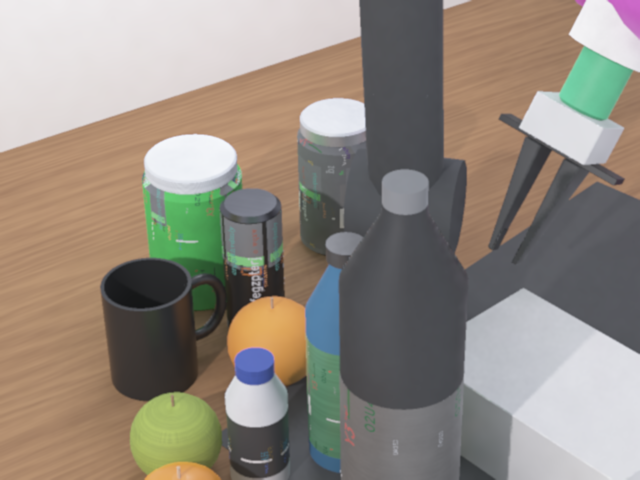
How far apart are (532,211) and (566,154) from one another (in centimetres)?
29.4

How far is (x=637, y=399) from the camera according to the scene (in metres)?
1.143

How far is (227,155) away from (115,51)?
36.9 cm

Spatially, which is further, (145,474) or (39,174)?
(39,174)

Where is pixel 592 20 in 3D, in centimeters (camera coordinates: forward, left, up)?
(118.7, -21.7, 17.5)

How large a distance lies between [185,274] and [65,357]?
14.8 centimetres

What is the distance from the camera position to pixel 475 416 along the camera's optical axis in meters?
1.167

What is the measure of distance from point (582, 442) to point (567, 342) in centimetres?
12.0

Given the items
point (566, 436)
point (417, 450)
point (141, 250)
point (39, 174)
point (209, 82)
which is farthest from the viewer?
point (209, 82)

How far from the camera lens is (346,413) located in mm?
1051

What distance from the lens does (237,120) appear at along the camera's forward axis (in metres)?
1.663

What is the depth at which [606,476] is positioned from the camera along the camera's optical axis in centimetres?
107.4

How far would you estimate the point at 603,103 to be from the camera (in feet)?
3.963

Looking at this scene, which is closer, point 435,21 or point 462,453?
point 435,21

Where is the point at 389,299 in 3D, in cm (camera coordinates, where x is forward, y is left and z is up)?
(97.3, -4.5, -3.9)

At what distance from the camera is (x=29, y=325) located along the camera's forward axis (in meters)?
1.358

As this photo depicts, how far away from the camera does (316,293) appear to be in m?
1.123
